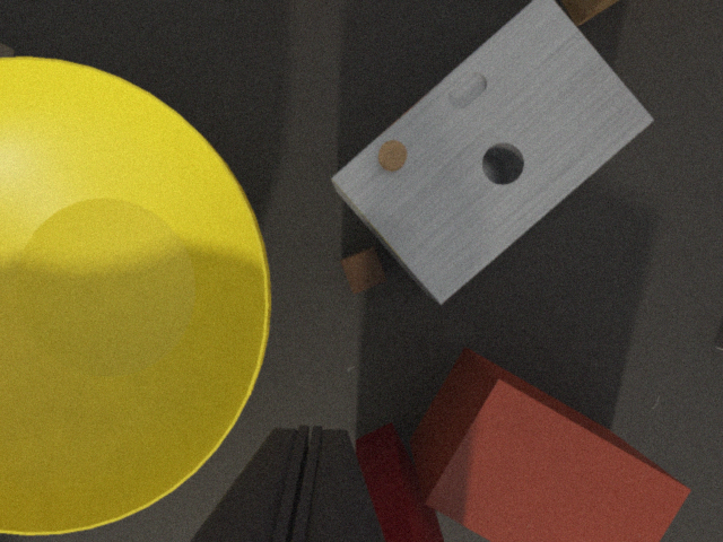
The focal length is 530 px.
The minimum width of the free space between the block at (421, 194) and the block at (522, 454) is 1.5 inches.
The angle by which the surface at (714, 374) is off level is 0 deg.
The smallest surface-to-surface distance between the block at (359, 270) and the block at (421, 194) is 0.2 inches.
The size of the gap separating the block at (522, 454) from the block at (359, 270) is 2.4 inches.
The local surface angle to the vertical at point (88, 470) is 34 deg.
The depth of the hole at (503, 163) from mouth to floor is 1.3 inches.
